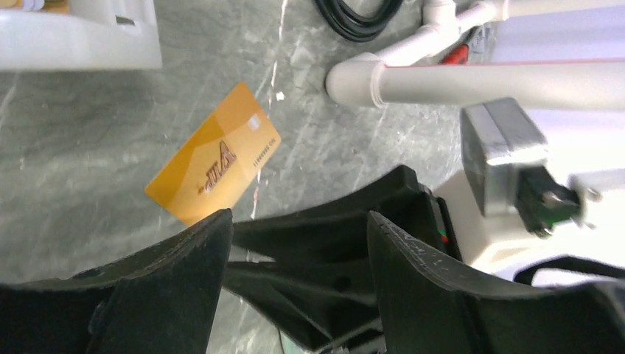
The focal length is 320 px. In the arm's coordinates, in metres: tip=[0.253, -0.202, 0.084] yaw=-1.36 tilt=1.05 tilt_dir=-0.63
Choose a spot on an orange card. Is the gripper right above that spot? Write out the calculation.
Orange card: pixel (203, 181)
Where the gripper would land: (208, 188)
Offset right in the image ≈ -0.004 m
Offset up in the image ≈ 0.005 m
Image right, in the arm's axes = (cos(yaw), sin(yaw)) = (cos(-1.36), sin(-1.36)) = (0.209, -0.978)
Image up, in the arm's axes = (-sin(yaw), cos(yaw)) = (0.978, 0.209)
Move = offset right × image right + offset up × image up = -0.004 × (0.209, -0.978) + 0.005 × (0.978, 0.209) = (0.004, 0.005) m
Goal = tip + move = (0.253, -0.202) + (0.004, 0.005) = (0.257, -0.197) m
Distance to move = √(0.004² + 0.005²) = 0.006 m
Lined up (within 0.02 m)? 0.006 < 0.02, so yes
